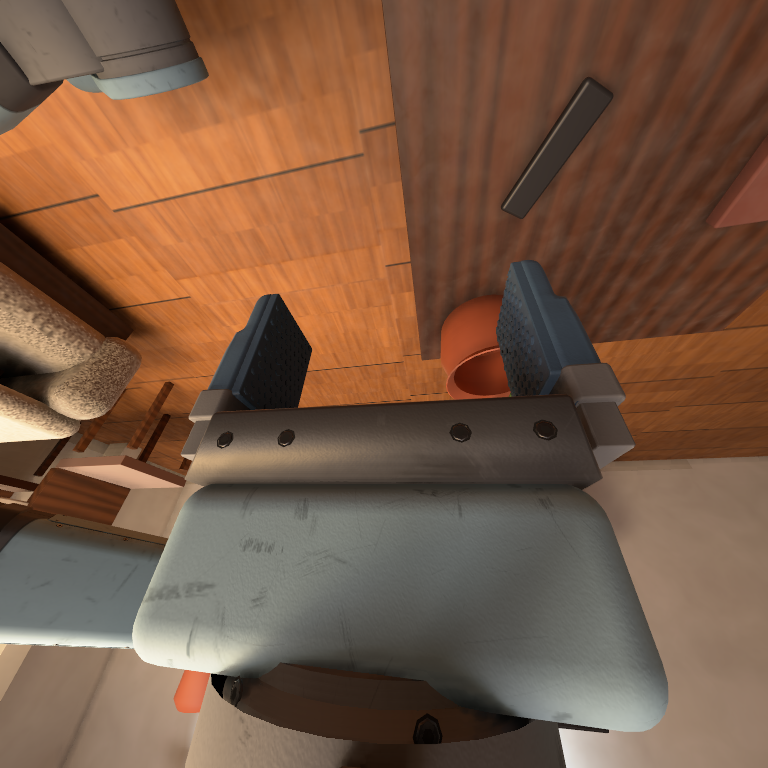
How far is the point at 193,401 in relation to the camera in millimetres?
1896

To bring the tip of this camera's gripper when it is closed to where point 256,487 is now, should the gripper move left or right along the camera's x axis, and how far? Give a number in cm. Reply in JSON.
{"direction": "left", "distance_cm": 3.5}

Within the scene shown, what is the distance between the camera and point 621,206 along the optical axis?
0.486 metres

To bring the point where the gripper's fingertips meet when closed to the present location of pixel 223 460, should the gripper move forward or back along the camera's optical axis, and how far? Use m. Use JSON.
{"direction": "back", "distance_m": 0.057}

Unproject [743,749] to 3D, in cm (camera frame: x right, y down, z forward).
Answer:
(213.1, 216.7, 162.6)

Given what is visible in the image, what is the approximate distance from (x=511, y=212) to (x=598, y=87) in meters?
0.162

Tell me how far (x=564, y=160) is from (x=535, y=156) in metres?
0.045

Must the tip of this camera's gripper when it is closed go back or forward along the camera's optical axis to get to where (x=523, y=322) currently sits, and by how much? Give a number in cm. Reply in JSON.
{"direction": "back", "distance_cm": 3.6}

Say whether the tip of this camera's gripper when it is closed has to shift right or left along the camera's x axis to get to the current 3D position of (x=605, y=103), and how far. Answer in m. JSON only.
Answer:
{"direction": "right", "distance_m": 0.296}

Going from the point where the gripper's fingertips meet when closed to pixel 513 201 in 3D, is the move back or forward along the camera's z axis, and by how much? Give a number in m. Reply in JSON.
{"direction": "forward", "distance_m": 0.343}

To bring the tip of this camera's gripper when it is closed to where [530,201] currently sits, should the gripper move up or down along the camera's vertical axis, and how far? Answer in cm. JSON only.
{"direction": "up", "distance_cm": 28.0}

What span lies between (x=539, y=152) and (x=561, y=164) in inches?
1.66

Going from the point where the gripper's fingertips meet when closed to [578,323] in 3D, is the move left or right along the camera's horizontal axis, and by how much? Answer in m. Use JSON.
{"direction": "right", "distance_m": 0.053}

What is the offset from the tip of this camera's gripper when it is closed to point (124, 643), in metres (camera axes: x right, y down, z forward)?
(-0.241, 0.270, 0.123)

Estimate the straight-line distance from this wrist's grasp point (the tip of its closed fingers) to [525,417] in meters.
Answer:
0.082

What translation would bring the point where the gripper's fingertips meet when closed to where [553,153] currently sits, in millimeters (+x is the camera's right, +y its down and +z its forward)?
(253, -317, 290)

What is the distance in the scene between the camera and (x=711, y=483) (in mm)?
2393

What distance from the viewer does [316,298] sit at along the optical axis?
1170mm

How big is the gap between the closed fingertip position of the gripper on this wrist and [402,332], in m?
1.214

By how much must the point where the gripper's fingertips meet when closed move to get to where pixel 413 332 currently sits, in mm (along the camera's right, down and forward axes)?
(137, -215, 1190)
